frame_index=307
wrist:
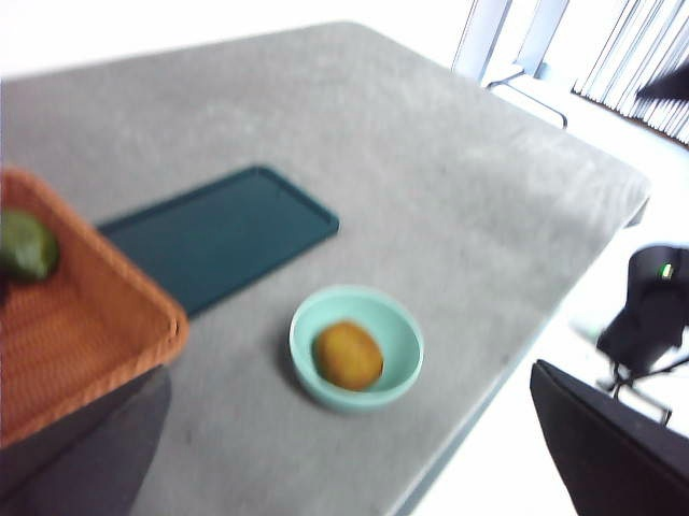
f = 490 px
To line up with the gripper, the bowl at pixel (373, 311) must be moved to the left in this image.
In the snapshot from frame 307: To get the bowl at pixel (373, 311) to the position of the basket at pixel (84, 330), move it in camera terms 25.8 cm left, 1.2 cm down and 4.7 cm back.
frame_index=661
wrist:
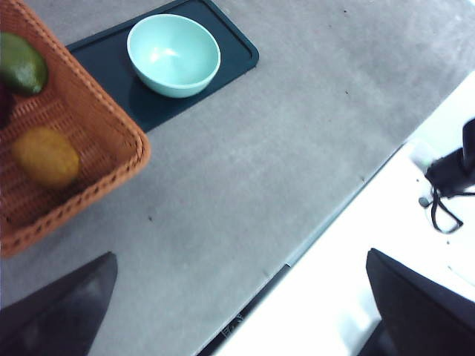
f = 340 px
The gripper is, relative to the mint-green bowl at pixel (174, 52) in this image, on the right.
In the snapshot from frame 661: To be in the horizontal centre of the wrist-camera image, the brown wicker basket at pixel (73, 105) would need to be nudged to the right.
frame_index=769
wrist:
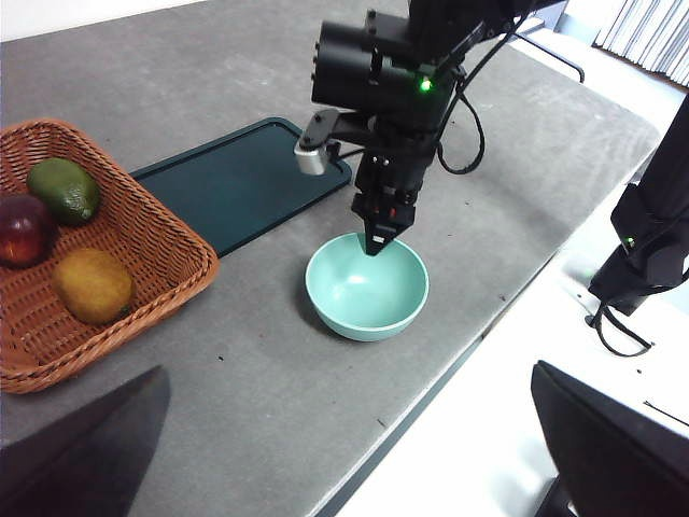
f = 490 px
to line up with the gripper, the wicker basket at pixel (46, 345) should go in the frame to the right.
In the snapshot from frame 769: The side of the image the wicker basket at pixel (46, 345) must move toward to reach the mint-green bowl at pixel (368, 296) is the right.
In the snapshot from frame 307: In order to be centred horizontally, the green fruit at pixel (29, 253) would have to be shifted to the right.
